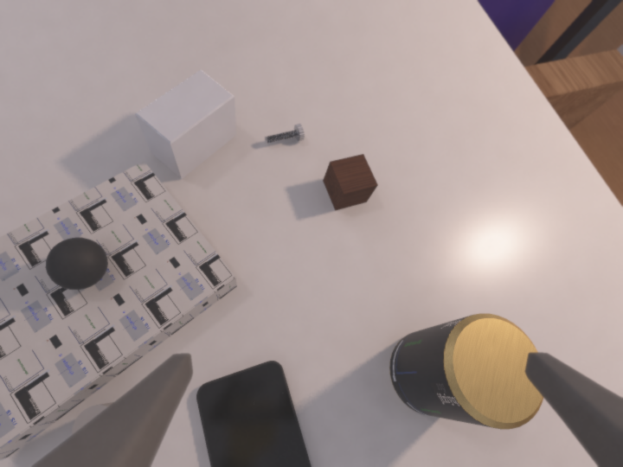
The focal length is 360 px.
> camera distance: the book at (105, 316) less than the can at (467, 372)? Reply YES or NO.
NO
> Tell me the distance from the camera to the ball at (76, 263). (Unit: mm) Tell me briefly.
258 millimeters or so.
> Please identify which of the point at (477, 401) and the block at (350, 182) is nearest the camera. Answer in a sentence.
The point at (477, 401) sits closer.
